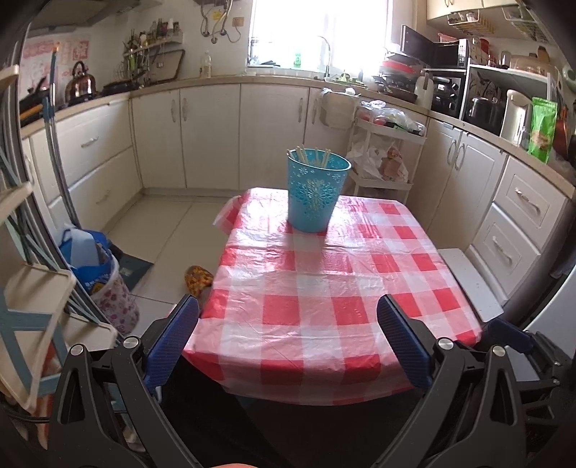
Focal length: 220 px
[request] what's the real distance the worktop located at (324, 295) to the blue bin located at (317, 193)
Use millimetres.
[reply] Close to 197 mm.
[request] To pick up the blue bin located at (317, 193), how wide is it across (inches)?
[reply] Roughly 4.5 in.
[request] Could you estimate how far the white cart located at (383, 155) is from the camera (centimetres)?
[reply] 96.1 cm from the camera.
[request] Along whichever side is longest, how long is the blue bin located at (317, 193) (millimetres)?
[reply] I make the blue bin located at (317, 193) about 198 mm.
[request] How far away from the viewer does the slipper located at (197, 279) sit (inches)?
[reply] Estimated at 31.3 in.
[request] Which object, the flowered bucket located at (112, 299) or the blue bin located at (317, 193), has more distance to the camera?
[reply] The flowered bucket is the more distant one.
